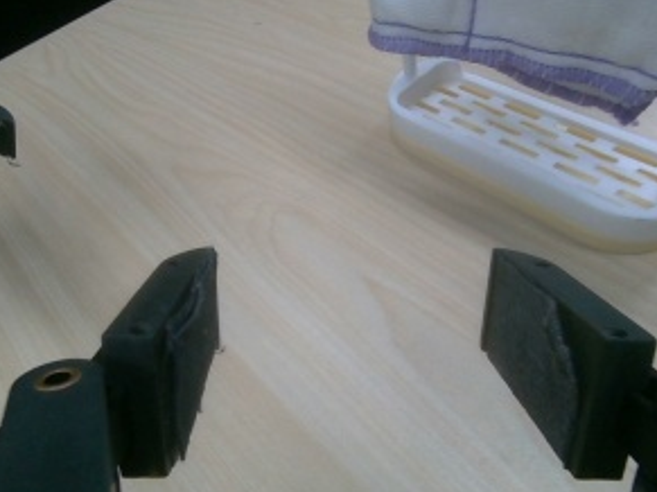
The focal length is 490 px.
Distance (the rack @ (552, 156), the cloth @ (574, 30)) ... 3.4 inches.
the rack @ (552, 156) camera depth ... 10.1 inches.
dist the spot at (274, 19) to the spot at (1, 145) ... 10.2 inches.
